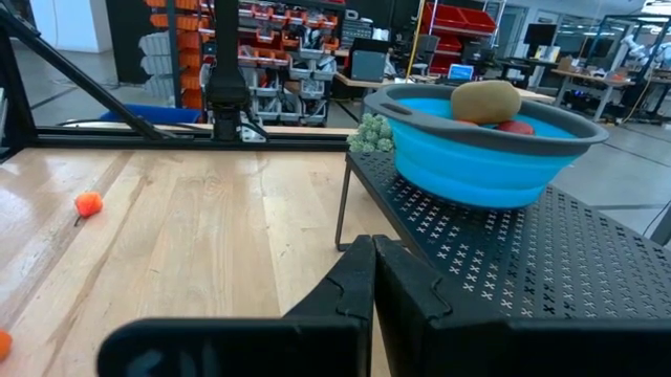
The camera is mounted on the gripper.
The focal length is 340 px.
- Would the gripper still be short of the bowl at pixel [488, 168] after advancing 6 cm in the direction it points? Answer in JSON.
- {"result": true}
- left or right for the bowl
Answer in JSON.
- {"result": "right"}
